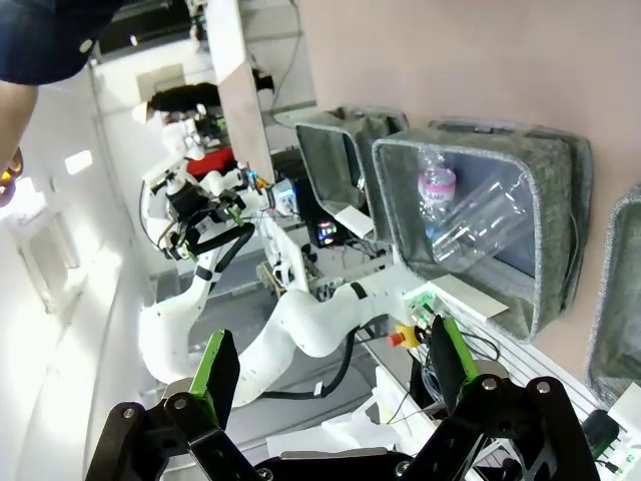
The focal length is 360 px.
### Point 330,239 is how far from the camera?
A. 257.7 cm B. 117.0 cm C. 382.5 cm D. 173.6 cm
A

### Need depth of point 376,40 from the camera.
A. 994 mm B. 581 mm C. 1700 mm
B

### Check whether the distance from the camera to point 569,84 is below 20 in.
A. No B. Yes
B

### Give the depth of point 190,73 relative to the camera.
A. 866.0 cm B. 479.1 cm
B

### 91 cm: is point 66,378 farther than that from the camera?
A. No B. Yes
B

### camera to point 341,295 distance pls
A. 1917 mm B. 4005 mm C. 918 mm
C

